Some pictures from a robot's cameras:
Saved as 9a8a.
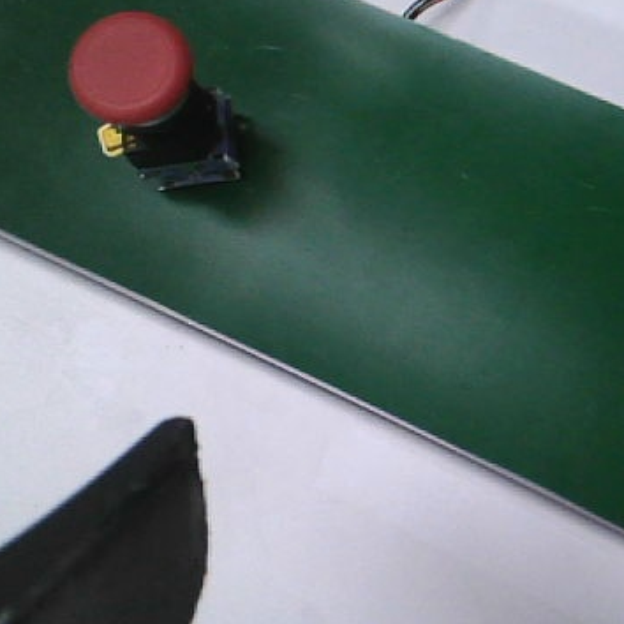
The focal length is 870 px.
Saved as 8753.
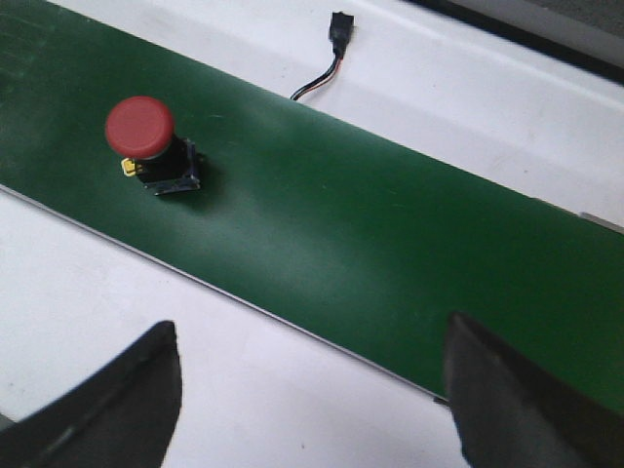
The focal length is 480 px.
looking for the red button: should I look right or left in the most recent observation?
left

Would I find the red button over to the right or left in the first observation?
left

